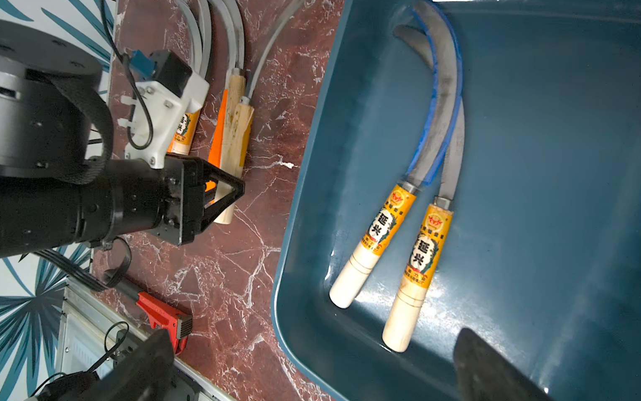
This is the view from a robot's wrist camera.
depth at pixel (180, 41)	41.5cm
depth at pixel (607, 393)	19.2cm
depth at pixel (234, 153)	35.1cm
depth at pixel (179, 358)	43.7cm
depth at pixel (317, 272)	31.0cm
